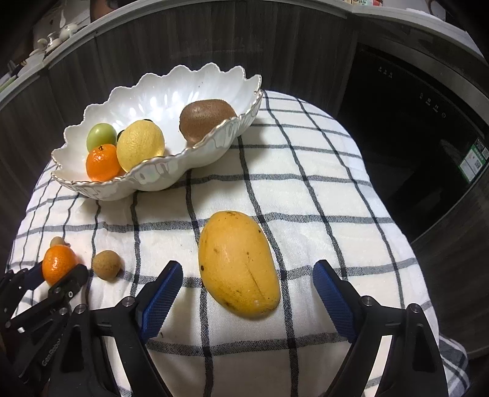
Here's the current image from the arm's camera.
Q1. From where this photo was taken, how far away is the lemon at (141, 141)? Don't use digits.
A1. One hundred fifty millimetres

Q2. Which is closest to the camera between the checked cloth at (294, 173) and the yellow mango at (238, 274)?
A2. The yellow mango

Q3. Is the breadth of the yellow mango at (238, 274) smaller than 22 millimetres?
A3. No

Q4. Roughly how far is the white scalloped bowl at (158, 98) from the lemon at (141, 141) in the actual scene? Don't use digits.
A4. One hundred eighty-five millimetres

